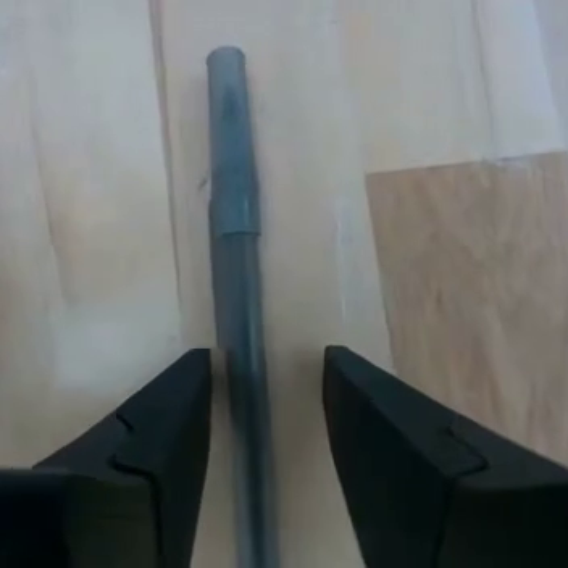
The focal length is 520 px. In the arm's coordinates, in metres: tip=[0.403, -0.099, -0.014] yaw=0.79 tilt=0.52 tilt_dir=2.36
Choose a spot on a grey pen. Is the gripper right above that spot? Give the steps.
Grey pen: at (233, 229)
Where the gripper would land: (271, 374)
Offset right in the image ~ -0.008 m
Offset up in the image ~ 0.026 m
Image right, in the arm's axes = (cos(yaw), sin(yaw)) = (cos(0.79), sin(0.79)) = (0.704, 0.710)
Image up, in the arm's axes = (-sin(yaw), cos(yaw)) = (-0.710, 0.704)
Move = offset right * image right + offset up * image up = -0.008 * (0.704, 0.710) + 0.026 * (-0.710, 0.704) = (-0.024, 0.013) m
Target = tip + move = (0.403, -0.099) + (-0.024, 0.013) = (0.379, -0.086) m
Distance to move = sqrt((-0.024)**2 + 0.013**2) = 0.027 m
Lined up (within 0.02 m)? 0.027 >= 0.02, so no
